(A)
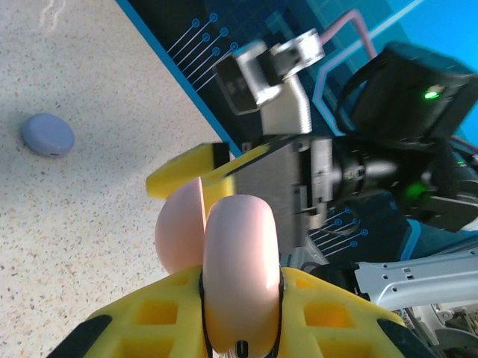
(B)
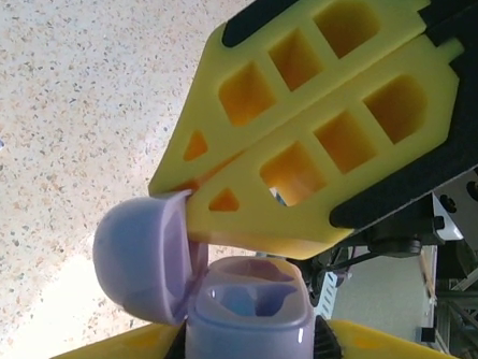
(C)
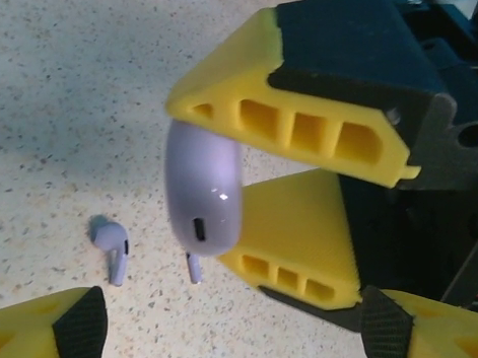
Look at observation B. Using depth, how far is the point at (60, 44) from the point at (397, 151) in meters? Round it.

0.26

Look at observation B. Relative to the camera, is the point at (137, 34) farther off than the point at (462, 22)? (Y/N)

Y

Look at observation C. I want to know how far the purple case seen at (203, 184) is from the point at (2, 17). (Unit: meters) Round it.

0.17

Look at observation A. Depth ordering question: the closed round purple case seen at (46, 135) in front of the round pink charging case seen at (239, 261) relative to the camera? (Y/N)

N

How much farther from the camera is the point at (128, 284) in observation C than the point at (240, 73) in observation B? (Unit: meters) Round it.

0.13

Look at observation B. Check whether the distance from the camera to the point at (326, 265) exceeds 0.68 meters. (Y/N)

N

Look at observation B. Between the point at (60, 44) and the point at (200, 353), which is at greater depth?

point at (60, 44)

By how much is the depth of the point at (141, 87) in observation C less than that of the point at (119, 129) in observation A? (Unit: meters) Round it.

0.14

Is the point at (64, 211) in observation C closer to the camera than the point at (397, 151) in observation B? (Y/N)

N

